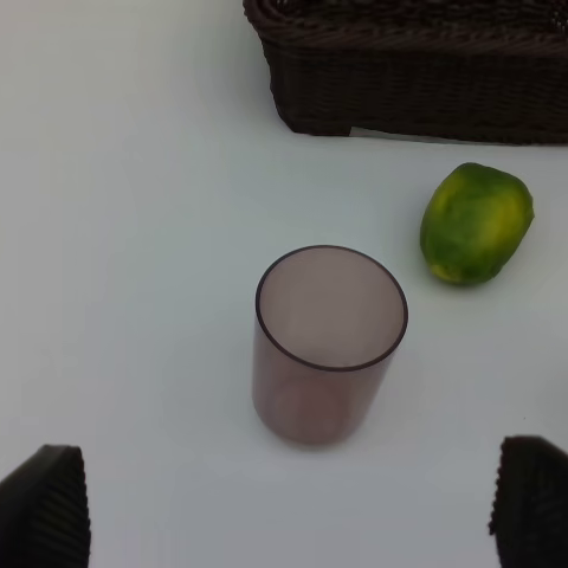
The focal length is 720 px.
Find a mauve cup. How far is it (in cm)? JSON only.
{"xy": [328, 343], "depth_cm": 38.6}
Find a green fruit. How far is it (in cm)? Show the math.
Position in the image: (476, 224)
Endpoints: (446, 281), (501, 171)
Apparent span = √((501 - 446)² + (281 - 171)²) = 123 px
Actual span ≈ 7.6 cm
Distance = focal length · actual span / apparent span = 720 · 7.6 / 123 = 44.5 cm
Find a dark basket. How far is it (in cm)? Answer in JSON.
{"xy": [444, 83], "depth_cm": 48.8}
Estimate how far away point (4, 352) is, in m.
0.413
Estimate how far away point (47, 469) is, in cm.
10.7
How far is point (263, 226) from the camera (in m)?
0.484
